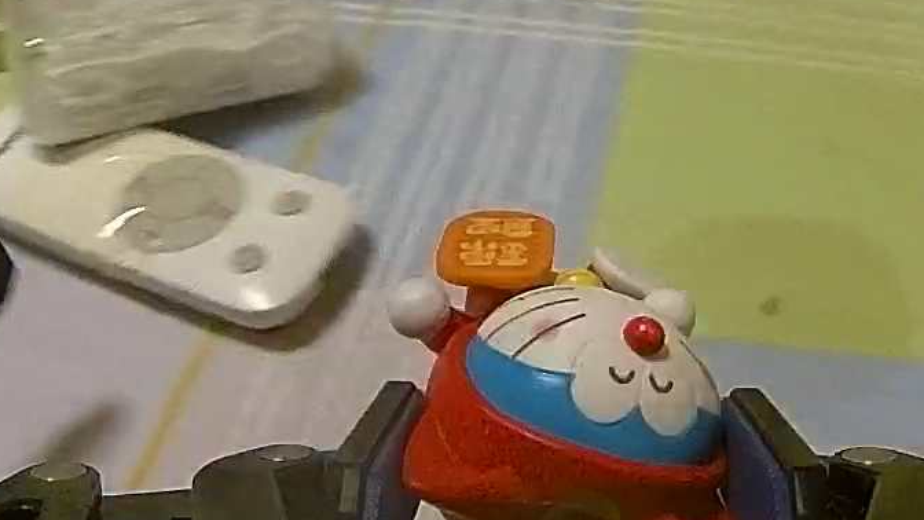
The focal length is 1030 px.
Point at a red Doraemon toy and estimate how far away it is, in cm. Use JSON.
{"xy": [564, 438], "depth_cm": 11.9}
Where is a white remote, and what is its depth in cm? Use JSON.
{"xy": [220, 233], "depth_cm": 21.5}
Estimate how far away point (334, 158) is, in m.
0.256
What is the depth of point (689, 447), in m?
0.123
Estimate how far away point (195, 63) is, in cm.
24.5
